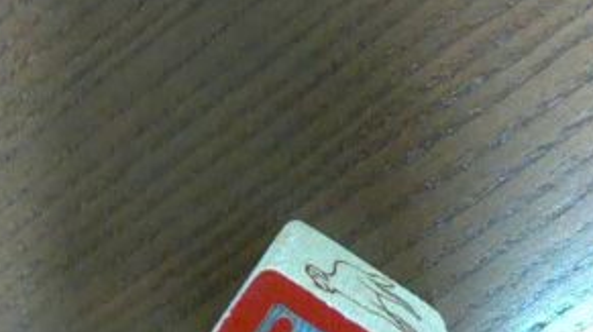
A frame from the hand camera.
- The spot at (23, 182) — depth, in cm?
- About 11.2 centimetres
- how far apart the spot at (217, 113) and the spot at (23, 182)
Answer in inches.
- About 1.4 inches
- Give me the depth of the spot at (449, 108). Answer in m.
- About 0.103 metres
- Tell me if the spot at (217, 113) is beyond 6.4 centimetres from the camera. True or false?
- True
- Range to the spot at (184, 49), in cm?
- About 10.6 centimetres
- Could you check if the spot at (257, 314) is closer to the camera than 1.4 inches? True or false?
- False
